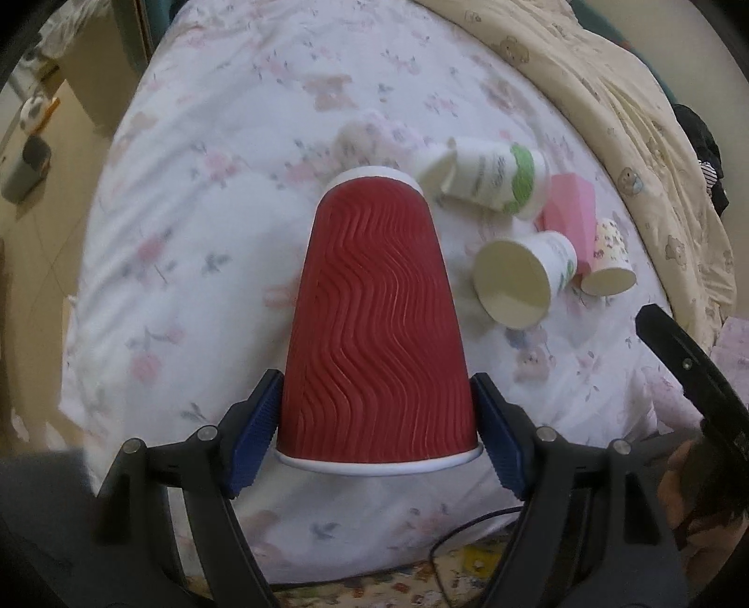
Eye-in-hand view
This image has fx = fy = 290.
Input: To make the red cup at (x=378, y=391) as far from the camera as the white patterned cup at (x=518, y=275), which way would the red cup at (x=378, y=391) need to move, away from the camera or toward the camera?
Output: away from the camera
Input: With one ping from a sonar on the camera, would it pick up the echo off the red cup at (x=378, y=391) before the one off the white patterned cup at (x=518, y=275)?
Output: yes
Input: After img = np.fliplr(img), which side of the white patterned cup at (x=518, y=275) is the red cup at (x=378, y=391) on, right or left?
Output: right
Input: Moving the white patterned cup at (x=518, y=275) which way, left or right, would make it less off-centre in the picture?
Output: left
